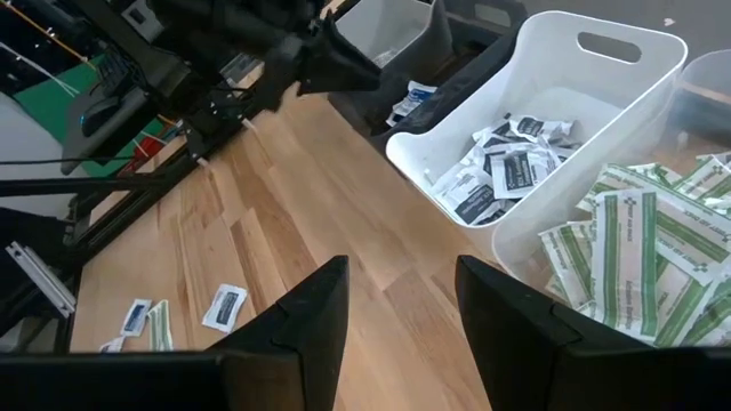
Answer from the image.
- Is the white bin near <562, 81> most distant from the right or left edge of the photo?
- left
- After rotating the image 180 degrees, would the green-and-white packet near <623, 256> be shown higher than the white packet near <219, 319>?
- no
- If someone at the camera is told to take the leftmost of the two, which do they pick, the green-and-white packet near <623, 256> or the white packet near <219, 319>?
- the white packet
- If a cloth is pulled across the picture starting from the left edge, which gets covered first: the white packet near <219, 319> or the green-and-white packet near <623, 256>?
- the white packet
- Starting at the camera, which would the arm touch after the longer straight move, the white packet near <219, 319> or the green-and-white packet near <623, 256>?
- the white packet
